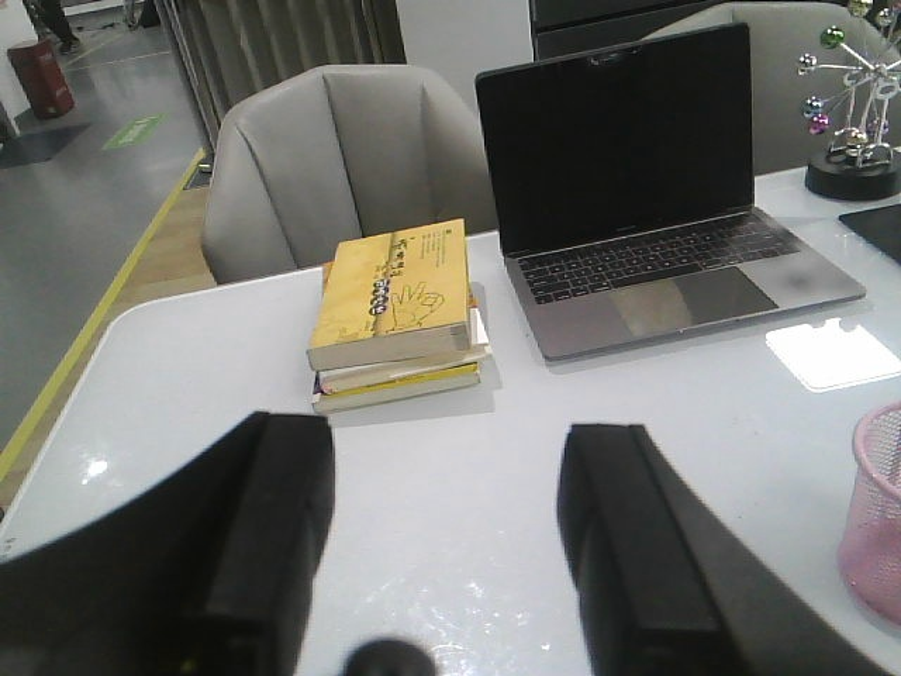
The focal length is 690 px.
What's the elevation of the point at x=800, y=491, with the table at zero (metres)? 0.000
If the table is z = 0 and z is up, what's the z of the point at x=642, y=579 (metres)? 0.320
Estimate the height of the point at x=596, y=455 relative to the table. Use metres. 0.314
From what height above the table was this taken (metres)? 0.389
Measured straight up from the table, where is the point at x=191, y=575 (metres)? 0.328
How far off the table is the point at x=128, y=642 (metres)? 0.333
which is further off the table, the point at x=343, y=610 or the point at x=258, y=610 point at x=258, y=610
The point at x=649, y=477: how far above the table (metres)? 0.314
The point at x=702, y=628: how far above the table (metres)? 0.321
